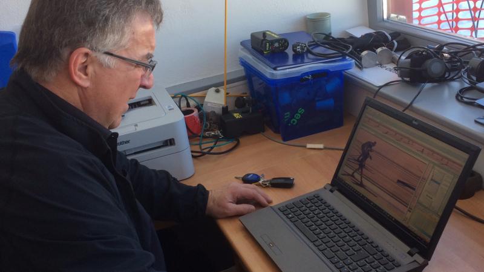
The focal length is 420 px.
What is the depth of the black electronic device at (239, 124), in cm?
147.5
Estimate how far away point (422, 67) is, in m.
1.316
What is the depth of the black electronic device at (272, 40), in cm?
144.5
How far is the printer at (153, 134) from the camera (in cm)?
122.8
